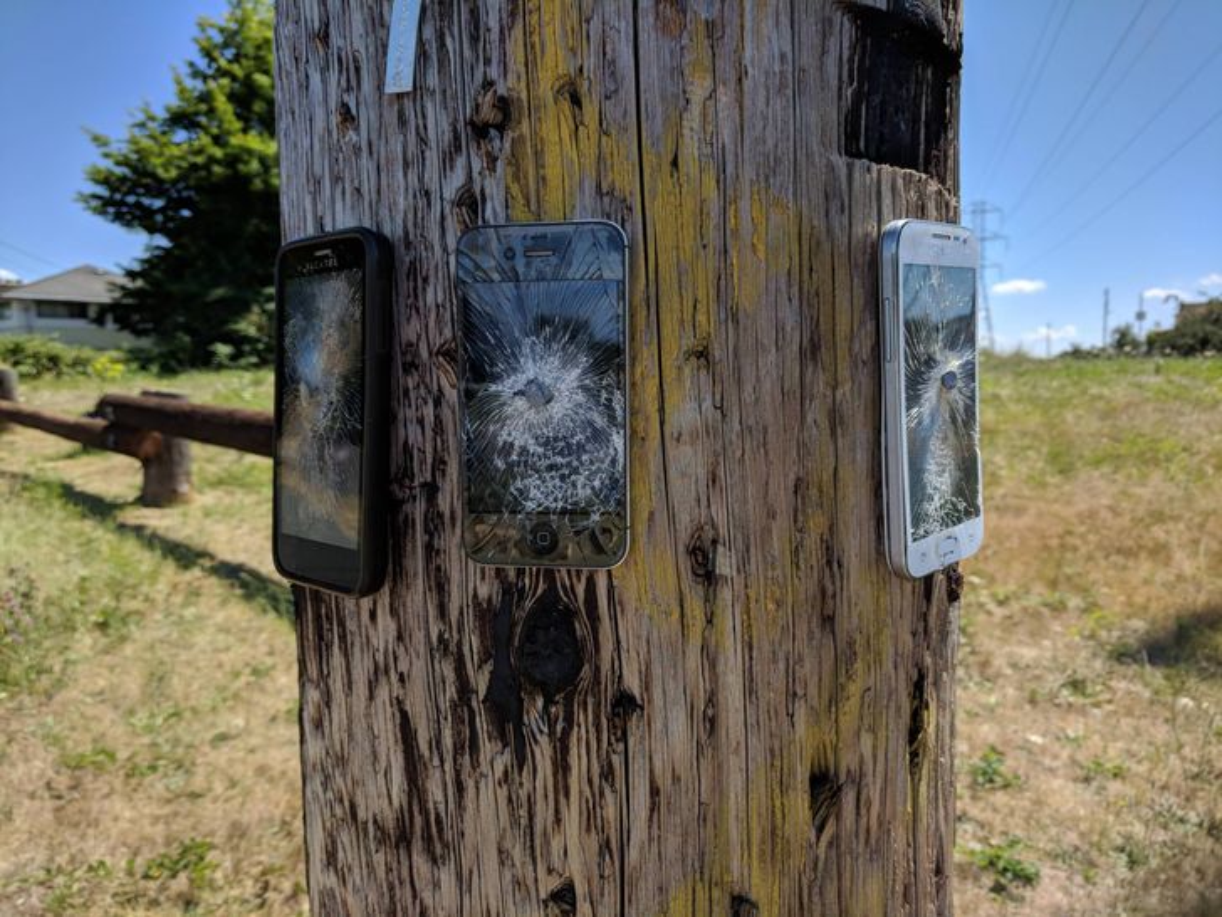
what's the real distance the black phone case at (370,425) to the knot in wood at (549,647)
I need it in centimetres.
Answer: 9.9 centimetres.
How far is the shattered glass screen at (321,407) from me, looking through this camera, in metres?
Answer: 0.364 metres.
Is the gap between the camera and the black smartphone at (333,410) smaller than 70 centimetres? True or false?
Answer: True.
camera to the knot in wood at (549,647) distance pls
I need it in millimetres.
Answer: 329 millimetres.
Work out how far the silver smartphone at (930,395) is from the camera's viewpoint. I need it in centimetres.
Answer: 34.6 centimetres.
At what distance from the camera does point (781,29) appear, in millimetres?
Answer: 316 millimetres.
